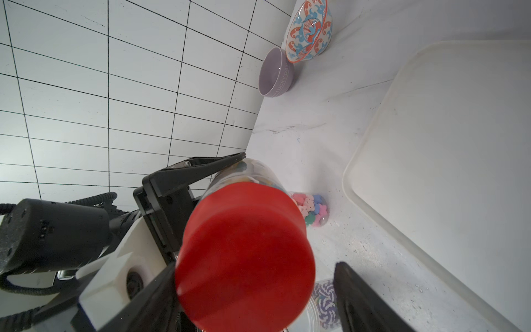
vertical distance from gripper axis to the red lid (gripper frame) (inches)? 0.7 up
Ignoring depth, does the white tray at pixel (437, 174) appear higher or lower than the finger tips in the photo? higher
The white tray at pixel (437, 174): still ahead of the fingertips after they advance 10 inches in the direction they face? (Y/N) N
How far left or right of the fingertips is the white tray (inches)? 8.3 to the right
